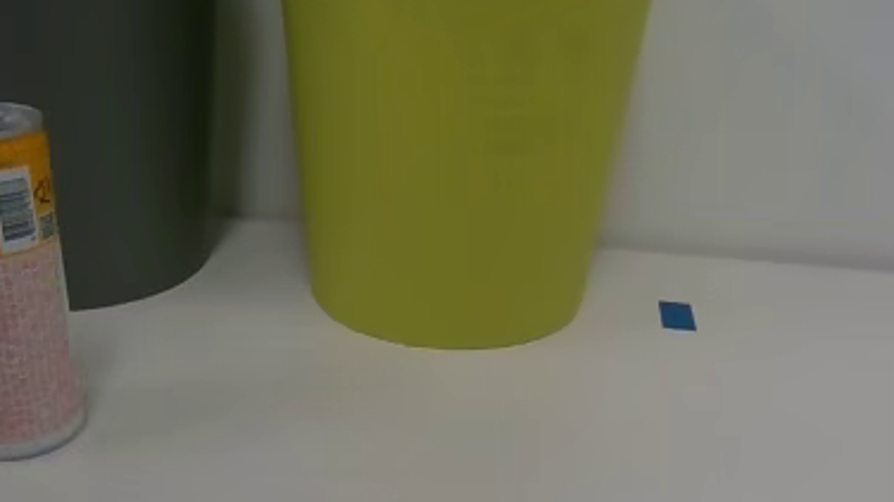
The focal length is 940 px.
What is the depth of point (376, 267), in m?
0.48
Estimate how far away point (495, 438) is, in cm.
41.4
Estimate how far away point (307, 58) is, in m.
0.44
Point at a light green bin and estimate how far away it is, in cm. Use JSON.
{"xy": [460, 77], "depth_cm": 41.3}
